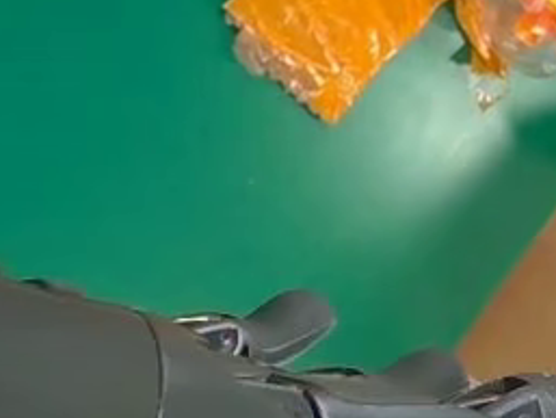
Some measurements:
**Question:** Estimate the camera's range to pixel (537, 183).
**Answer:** About 751 millimeters from the camera.

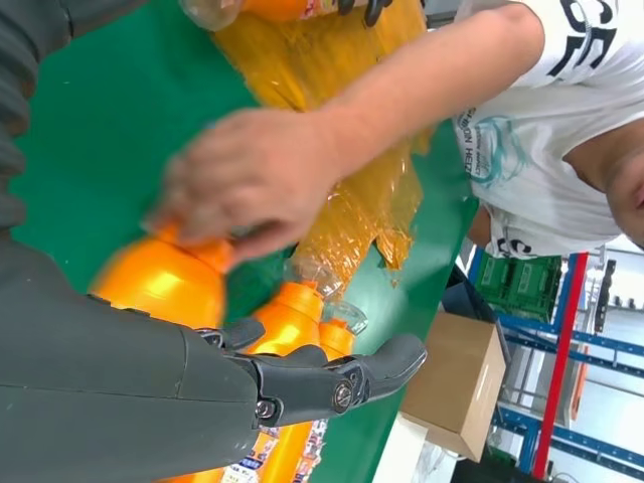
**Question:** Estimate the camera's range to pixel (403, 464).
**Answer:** About 766 millimeters from the camera.

